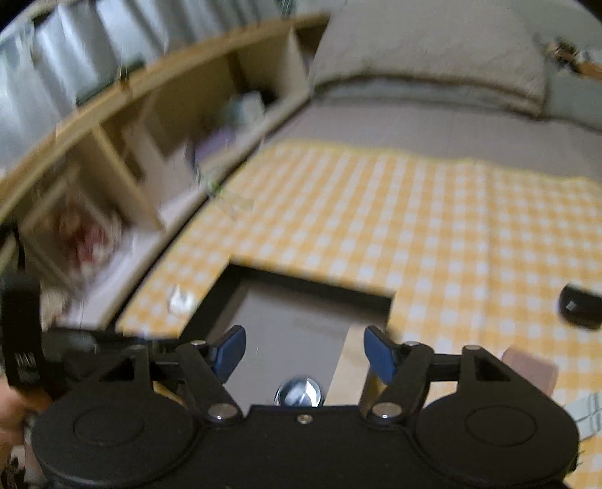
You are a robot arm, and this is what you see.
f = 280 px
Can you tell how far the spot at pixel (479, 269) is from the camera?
316 millimeters
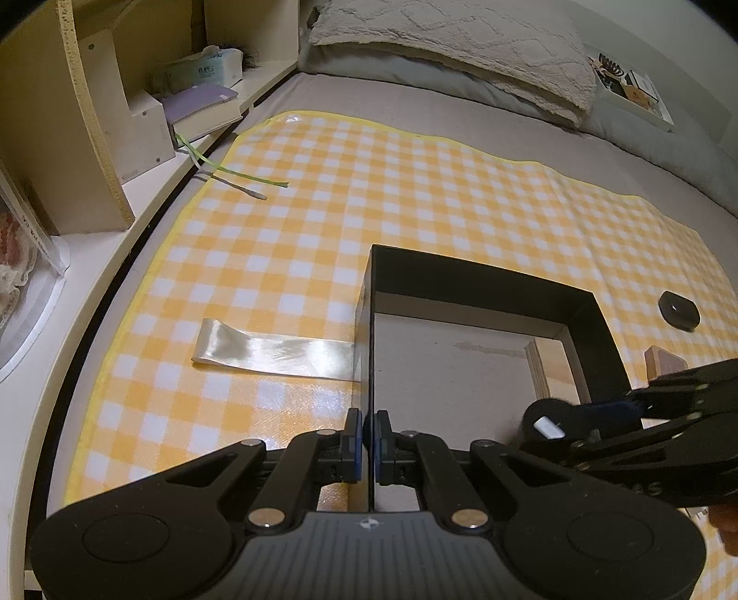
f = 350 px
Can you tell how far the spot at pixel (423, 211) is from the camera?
367 millimeters
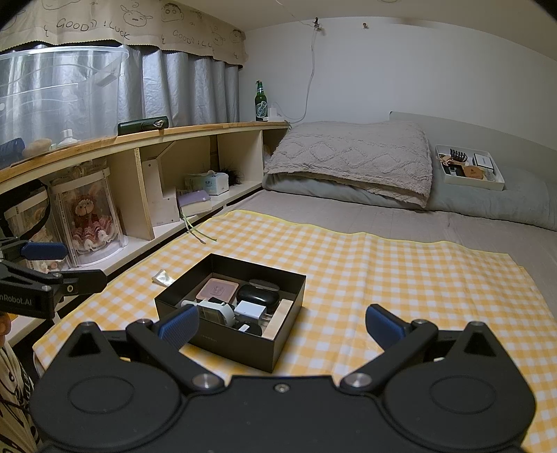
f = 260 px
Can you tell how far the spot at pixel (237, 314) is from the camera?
406 millimeters
